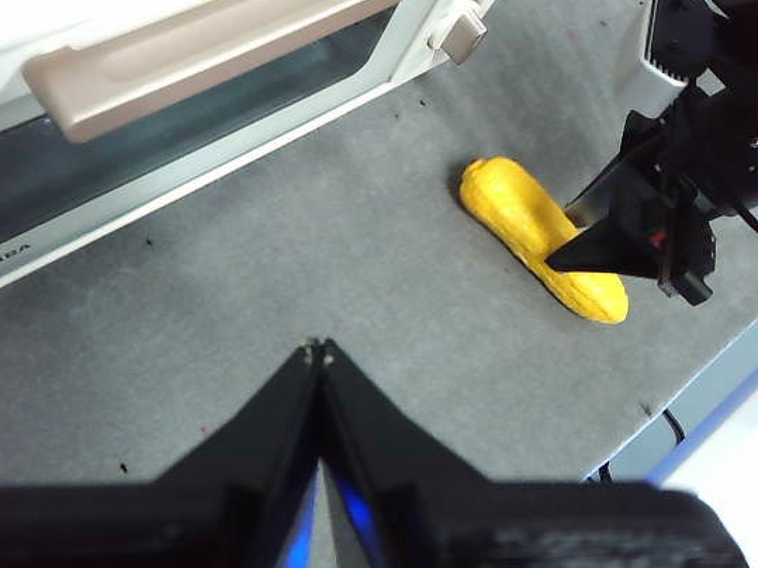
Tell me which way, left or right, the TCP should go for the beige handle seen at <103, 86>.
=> left
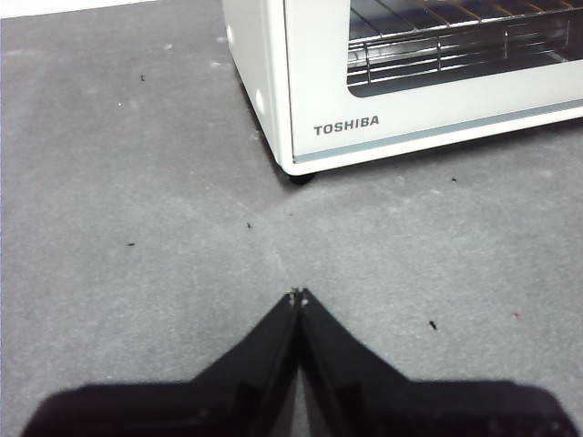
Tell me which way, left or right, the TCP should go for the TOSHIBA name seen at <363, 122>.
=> right
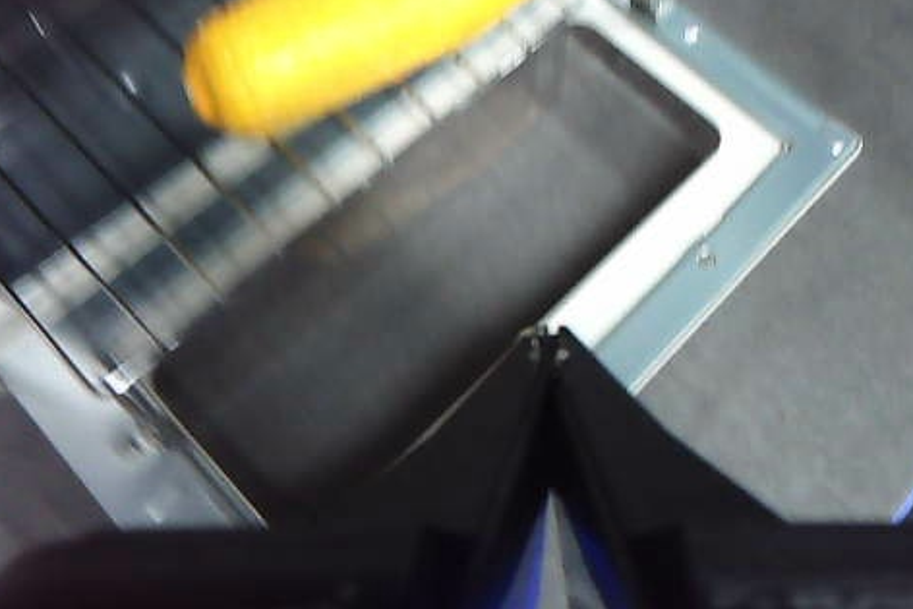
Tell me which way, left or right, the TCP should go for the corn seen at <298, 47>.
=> left
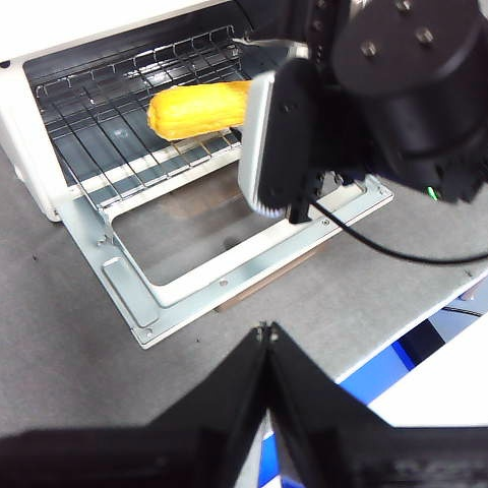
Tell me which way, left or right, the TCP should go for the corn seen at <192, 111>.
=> left
